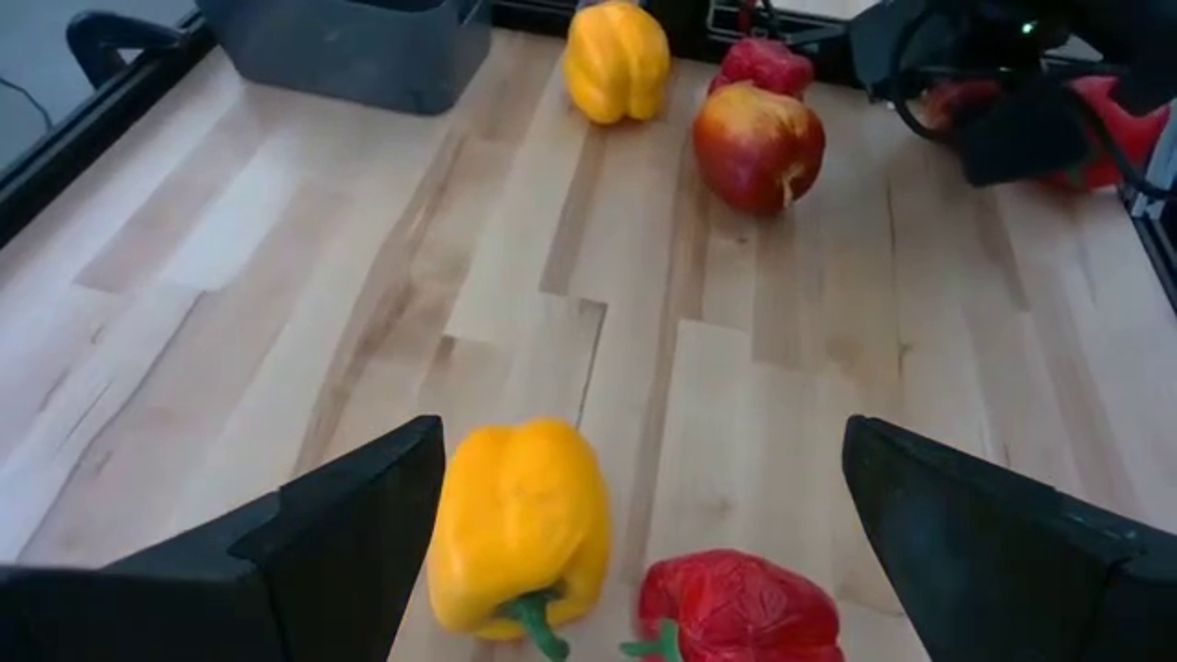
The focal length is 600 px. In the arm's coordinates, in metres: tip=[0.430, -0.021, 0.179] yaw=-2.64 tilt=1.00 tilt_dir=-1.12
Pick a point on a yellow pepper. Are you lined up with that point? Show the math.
Yellow pepper: at (519, 525)
Spot straight below the gripper: (583, 637)
Gap right in the image ~ -0.027 m
Gap up in the image ~ 0.023 m
Image right, in the arm's axes = (cos(yaw), sin(yaw)) = (cos(-2.64), sin(-2.64)) = (-0.877, -0.481)
Image up, in the arm's axes = (-sin(yaw), cos(yaw)) = (0.481, -0.877)
Move = gap right * image right + gap up * image up = -0.027 * (-0.877, -0.481) + 0.023 * (0.481, -0.877) = (0.035, -0.007) m
Target = tip + move = (0.430, -0.021) + (0.035, -0.007) = (0.465, -0.028) m
Distance to move = sqrt(0.035**2 + (-0.007)**2) = 0.036 m
Lined up (within 0.02 m)? 0.036 >= 0.02, so no
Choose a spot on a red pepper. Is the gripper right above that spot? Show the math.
Red pepper: at (738, 607)
Spot straight below the gripper: (583, 637)
Gap right in the image ~ 0.052 m
Gap up in the image ~ 0.000 m
Image right, in the arm's axes = (cos(yaw), sin(yaw)) = (cos(-2.64), sin(-2.64)) = (-0.877, -0.481)
Image up, in the arm's axes = (-sin(yaw), cos(yaw)) = (0.481, -0.877)
Move = gap right * image right + gap up * image up = 0.052 * (-0.877, -0.481) + 0.000 * (0.481, -0.877) = (-0.046, -0.025) m
Target = tip + move = (0.430, -0.021) + (-0.046, -0.025) = (0.384, -0.046) m
Distance to move = sqrt((-0.046)**2 + (-0.025)**2) = 0.052 m
Lined up (within 0.02 m)? 0.052 >= 0.02, so no
